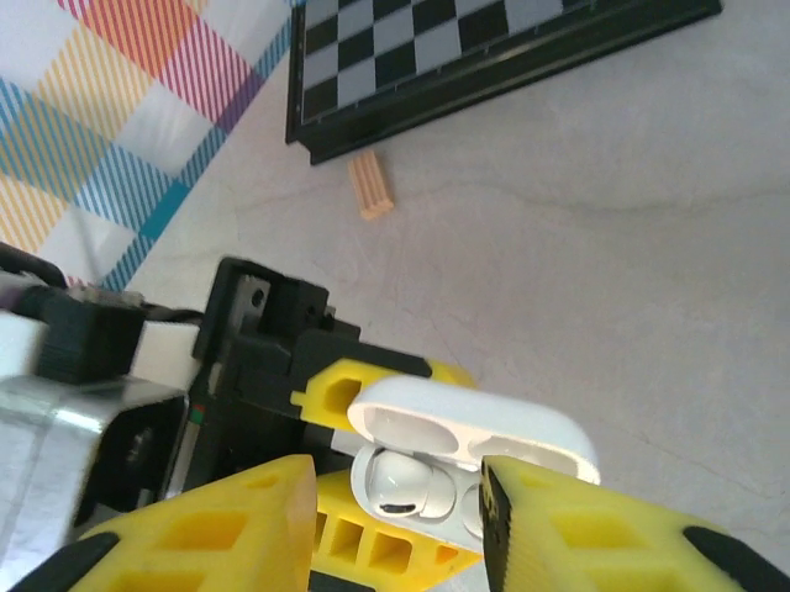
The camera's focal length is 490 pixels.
**Would the camera flash's light be weaker by the time it reached the small wooden block near column 370, row 185 than at the earbud near column 401, row 475?**
yes

**Would a student be correct in claiming the camera is closer to the earbud near column 401, row 475 than to the small wooden block near column 370, row 185?**
yes

